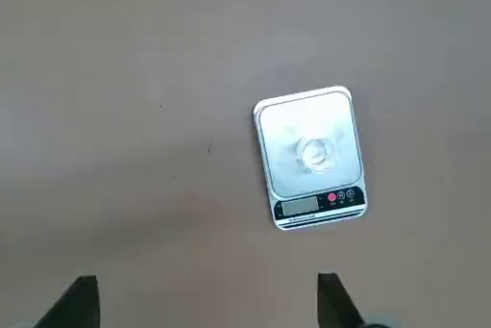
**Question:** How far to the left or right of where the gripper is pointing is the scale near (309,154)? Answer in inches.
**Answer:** 4.8 right

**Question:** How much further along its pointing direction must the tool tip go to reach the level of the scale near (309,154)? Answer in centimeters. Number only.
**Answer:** 40.0

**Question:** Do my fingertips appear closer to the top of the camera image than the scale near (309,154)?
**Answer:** no

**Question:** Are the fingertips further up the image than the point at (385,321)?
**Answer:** yes

